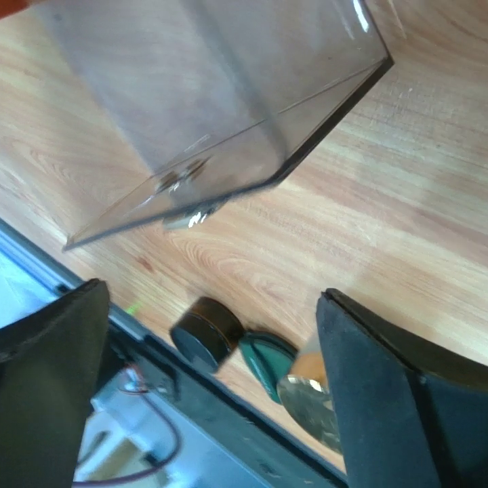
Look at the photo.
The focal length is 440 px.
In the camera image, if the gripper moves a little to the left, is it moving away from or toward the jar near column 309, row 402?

Away from.

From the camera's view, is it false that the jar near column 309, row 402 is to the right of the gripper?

No.

